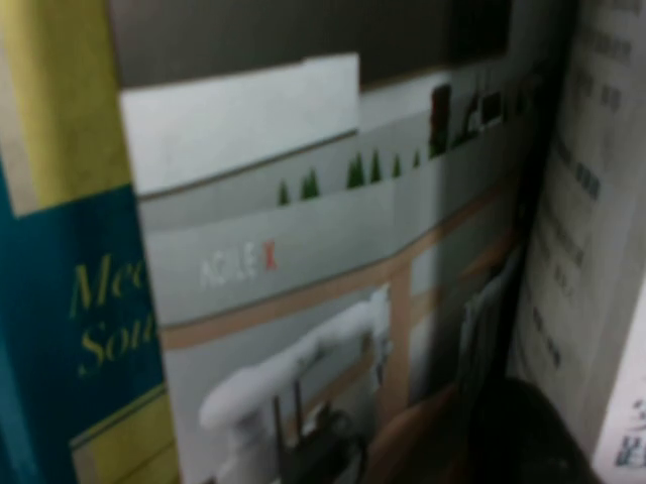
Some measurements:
is the spot at (560,469) closer than 0.14 meters to the camera
Return a boolean. -> true
The spot at (533,407) is less than 0.2 meters from camera, true? Return a boolean. -> true
Could you tell me how far apart the spot at (533,407) and the spot at (560,469) really are? Use metres. Leave out the unit. -> 0.018
